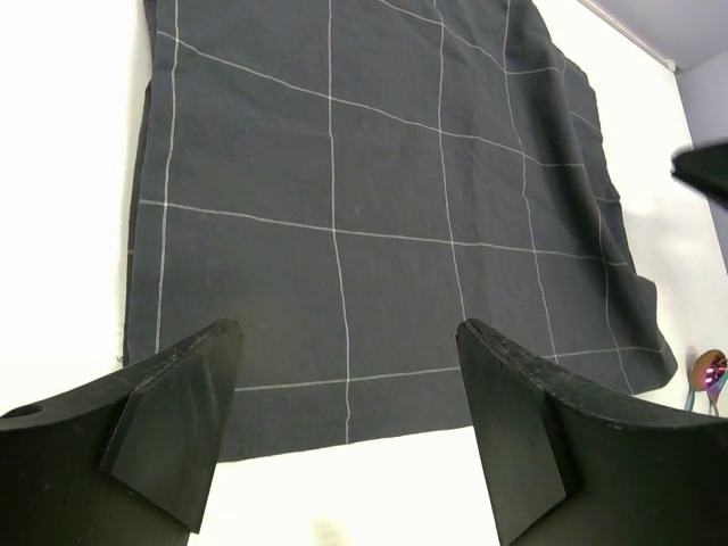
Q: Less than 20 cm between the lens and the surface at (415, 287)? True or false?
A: False
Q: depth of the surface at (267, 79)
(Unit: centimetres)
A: The depth of the surface at (267, 79) is 25.8 cm.
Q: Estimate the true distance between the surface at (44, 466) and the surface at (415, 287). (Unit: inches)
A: The vector from the surface at (44, 466) to the surface at (415, 287) has a length of 9.3 in.
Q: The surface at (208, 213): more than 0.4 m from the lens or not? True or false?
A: False
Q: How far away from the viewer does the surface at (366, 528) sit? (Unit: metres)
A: The surface at (366, 528) lies at roughly 0.228 m from the camera.
